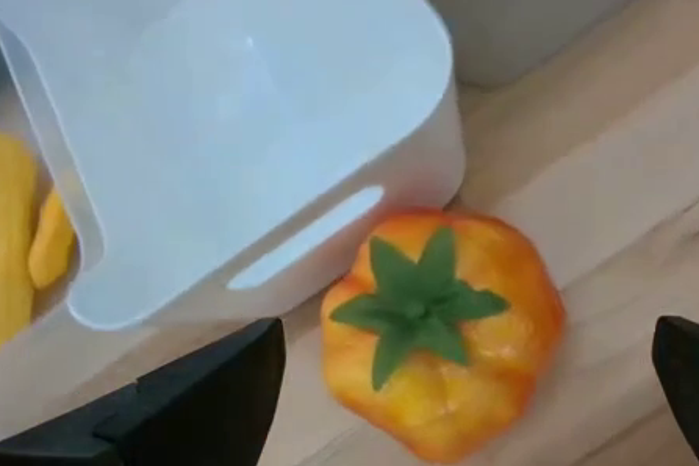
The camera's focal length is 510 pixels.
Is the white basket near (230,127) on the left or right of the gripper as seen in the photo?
left
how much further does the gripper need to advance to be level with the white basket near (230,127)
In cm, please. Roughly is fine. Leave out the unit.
15
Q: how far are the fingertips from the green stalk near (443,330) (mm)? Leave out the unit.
31
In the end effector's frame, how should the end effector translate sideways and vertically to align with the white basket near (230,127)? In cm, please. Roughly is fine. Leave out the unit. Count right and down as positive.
(-10, -3)
